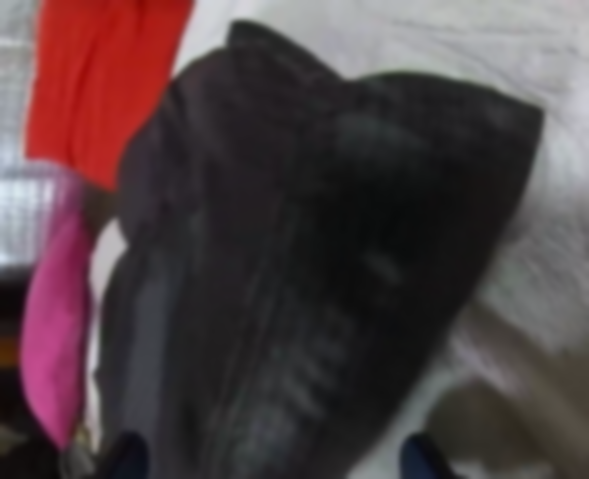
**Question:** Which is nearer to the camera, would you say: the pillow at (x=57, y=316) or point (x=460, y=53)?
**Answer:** Point (x=460, y=53), by the look of it.

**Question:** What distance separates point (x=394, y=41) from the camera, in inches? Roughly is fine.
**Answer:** The depth is 6 in.

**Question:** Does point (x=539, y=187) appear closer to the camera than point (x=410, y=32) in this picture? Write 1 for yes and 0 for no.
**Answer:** 1

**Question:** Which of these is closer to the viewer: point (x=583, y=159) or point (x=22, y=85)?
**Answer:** The nearer one is point (x=583, y=159).

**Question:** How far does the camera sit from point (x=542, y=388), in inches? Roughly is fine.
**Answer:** Looks like 4 in.

